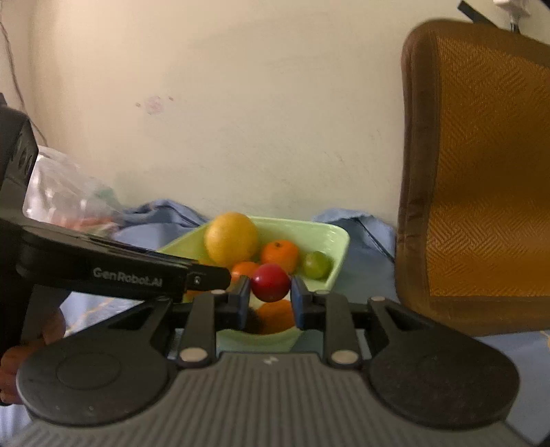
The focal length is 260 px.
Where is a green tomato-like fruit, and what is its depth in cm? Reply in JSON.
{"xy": [316, 264], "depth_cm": 25.6}
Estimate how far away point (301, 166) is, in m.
0.313
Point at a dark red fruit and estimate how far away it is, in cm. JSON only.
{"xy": [270, 283], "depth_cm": 13.6}
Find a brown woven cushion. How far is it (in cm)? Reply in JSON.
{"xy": [472, 264], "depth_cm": 21.4}
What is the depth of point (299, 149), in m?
0.303
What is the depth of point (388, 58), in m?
0.211
